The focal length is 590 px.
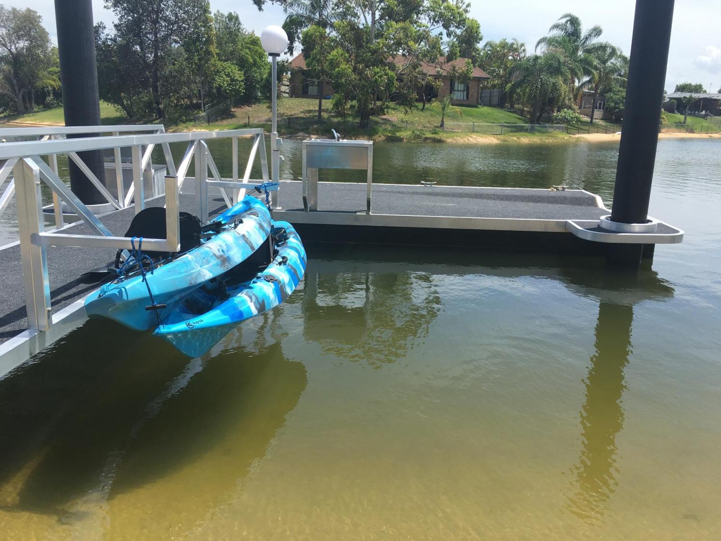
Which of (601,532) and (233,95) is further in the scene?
(233,95)

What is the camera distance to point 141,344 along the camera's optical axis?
6.42 metres

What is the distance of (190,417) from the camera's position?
5.01 metres

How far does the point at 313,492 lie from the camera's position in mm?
4066

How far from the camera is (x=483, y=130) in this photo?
45219mm

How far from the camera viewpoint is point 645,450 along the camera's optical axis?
4.73 meters

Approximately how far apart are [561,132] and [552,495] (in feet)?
158

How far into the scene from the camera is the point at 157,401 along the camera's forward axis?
17.3 feet

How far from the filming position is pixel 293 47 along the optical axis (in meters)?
50.1

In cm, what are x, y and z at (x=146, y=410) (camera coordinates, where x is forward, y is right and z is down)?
(509, -186, 122)

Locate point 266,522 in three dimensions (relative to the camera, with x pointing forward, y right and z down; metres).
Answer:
(3.81, -0.61, 1.64)

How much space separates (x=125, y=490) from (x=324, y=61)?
38.7 meters

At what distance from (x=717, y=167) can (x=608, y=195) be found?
1309 centimetres

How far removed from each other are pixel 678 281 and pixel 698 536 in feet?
20.4

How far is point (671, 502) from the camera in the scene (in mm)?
4094

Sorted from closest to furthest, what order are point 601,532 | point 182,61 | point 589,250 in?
point 601,532, point 589,250, point 182,61

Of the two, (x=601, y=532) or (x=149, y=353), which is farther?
(x=149, y=353)

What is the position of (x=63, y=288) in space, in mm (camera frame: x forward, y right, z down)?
(4984, -2531, 152)

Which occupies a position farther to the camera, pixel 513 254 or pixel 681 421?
pixel 513 254

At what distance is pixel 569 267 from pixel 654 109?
268 cm

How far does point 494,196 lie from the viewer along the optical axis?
12.6 metres

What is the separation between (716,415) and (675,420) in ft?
1.46

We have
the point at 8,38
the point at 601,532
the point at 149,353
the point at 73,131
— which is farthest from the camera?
the point at 8,38
